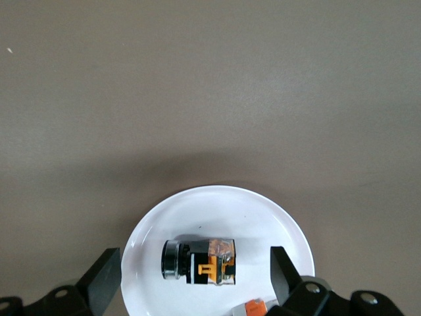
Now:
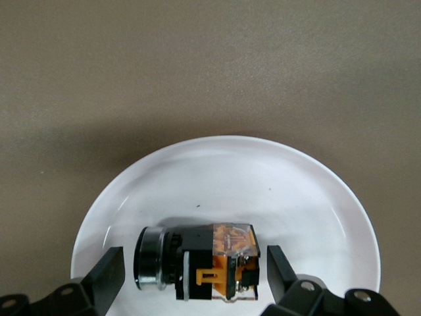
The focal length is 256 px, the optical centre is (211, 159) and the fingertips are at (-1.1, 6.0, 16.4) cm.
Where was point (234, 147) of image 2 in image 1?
[222, 191]
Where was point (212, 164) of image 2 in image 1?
[209, 201]
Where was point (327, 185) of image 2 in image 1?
[280, 216]
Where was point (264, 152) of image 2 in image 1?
[242, 194]
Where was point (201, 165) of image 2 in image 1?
[202, 201]
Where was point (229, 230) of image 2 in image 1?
[219, 242]
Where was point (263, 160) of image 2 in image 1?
[241, 199]
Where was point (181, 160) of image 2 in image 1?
[189, 199]
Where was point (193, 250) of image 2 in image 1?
[196, 253]
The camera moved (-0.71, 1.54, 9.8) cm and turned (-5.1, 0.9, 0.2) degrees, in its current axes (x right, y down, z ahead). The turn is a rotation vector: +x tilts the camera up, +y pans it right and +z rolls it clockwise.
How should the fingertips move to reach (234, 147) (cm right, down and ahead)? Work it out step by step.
In image 1: (222, 191)
Lens distortion: small, but the point shifts too little to triangulate reliably
Estimated depth ≈ 14.6 cm
Right of the camera = (x − centre x) × depth ÷ focal length = (234 − 211) × 14.6 ÷ 256 = 1.3 cm
Down from the camera = (y − centre y) × depth ÷ focal length = (147 − 159) × 14.6 ÷ 256 = -0.7 cm
From the fingertips = (right, down, depth) − fingertips = (1.3, -0.7, 14.6) − (-1.1, 6.0, 16.4) = (2.4, -6.7, -1.8) cm
Between the fingers? no
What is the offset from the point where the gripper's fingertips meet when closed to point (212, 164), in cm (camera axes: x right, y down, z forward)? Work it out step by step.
In image 1: (209, 201)
Lens distortion: small
With the camera's turn undone = (209, 201) rotated by (5.1, -0.9, -0.2) degrees = (205, 178)
Parallax in y = 178 − 164 = 14 px
Pixels from centre = 178 − 159 = 19 px
Depth = (focal length × move down − pixels from centre × move ahead) ÷ parallax = (256 × 1.54 − 19 × 9.8) ÷ 14 = (394.24 − 186.2) ÷ 14 = 208.04 ÷ 14 = 14.9 cm
Right of the camera = (x − centre x) × depth ÷ focal length = (212 − 211) × 14.9 ÷ 256 = 0.1 cm
Down from the camera = (y − centre y) × depth ÷ focal length = (164 − 159) × 14.9 ÷ 256 = 0.3 cm
From the fingertips = (right, down, depth) − fingertips = (0.1, 0.3, 14.9) − (-1.1, 6.0, 16.4) = (1.2, -5.7, -1.5) cm
Between the fingers? no
